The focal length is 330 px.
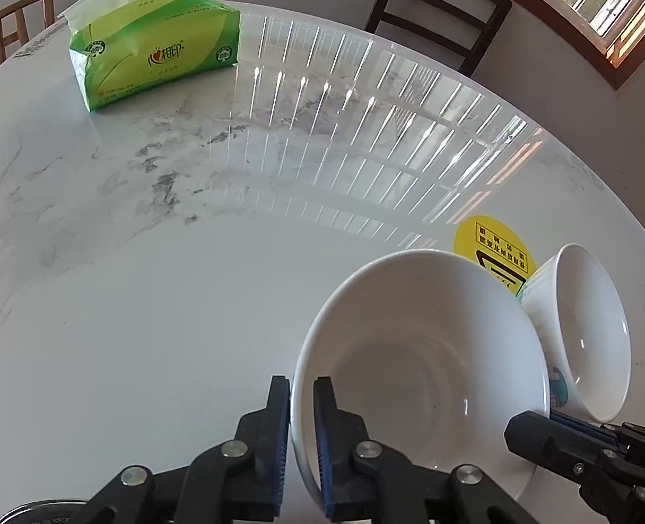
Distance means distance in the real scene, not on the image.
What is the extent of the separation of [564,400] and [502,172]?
230mm

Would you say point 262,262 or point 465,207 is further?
point 465,207

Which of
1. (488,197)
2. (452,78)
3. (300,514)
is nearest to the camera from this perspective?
(300,514)

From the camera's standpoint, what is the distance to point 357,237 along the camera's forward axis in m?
0.193

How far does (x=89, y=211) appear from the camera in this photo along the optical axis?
0.156 meters

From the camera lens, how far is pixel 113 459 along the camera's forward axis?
106 mm

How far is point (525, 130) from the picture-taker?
0.364 m

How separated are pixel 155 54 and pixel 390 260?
223mm

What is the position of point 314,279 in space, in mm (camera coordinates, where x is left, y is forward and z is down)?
(4, 174, 9)

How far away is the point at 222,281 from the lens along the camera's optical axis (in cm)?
15.9

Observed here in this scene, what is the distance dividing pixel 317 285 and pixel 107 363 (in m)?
0.116

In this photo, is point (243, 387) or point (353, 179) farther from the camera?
point (353, 179)

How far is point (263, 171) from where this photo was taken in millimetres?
198

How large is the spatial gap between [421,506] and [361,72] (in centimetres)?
34.2

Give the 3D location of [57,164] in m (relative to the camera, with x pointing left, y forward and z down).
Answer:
(0.180, 0.163, -0.075)

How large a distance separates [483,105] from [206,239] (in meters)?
0.376

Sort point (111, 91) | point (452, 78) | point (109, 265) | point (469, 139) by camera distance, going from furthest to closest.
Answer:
point (452, 78)
point (469, 139)
point (111, 91)
point (109, 265)

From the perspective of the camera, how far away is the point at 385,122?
0.845 feet

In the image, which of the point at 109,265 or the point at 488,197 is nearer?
the point at 109,265

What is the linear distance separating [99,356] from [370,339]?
13.2 cm

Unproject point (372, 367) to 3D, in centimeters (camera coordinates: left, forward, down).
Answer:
(-2.4, 14.9, 5.0)

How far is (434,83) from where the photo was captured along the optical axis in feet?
1.081

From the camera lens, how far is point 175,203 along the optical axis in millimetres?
172
